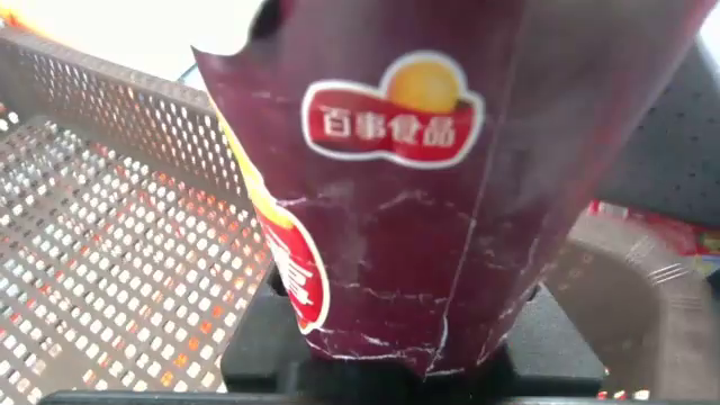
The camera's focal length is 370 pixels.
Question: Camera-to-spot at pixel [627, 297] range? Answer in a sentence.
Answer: Along the camera's viewing axis, the spot at pixel [627, 297] is 16.2 cm out.

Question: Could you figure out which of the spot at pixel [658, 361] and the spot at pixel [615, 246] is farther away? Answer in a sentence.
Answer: Seen from the camera, of the spot at pixel [658, 361] and the spot at pixel [615, 246] the further one is the spot at pixel [615, 246].

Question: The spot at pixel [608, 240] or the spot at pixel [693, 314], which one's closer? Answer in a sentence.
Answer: Of the two, the spot at pixel [693, 314] and the spot at pixel [608, 240], the one nearest the camera is the spot at pixel [693, 314].

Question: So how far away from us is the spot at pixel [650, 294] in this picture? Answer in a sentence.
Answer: From the look of it, the spot at pixel [650, 294] is 15.3 cm from the camera.

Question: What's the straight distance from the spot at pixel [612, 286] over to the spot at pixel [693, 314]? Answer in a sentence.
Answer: The vector from the spot at pixel [612, 286] to the spot at pixel [693, 314] has a length of 3.1 cm.

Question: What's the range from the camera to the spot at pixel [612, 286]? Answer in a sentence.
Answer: Relative to the camera, the spot at pixel [612, 286] sits at a depth of 16.9 cm.

